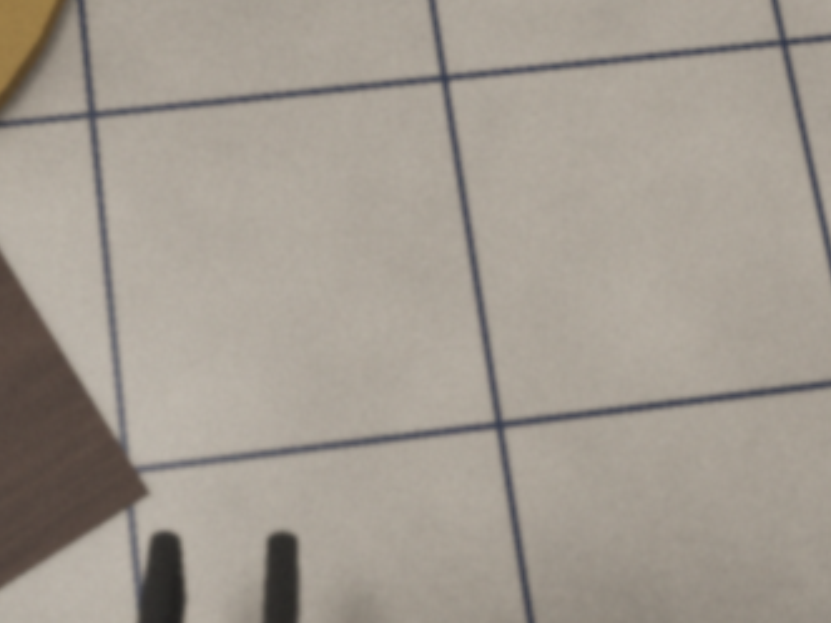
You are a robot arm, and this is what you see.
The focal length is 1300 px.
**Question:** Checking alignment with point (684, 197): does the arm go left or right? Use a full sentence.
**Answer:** Horizontally, point (684, 197) is offset from the gripper to the right.

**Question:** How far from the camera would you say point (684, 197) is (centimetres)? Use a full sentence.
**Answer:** The camera sees point (684, 197) at a depth of 18.4 centimetres.

